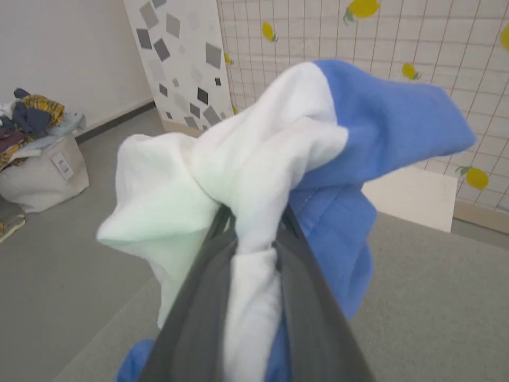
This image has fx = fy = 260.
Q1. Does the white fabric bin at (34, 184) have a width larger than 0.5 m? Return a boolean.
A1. false

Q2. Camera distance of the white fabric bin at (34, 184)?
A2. 99.1 cm

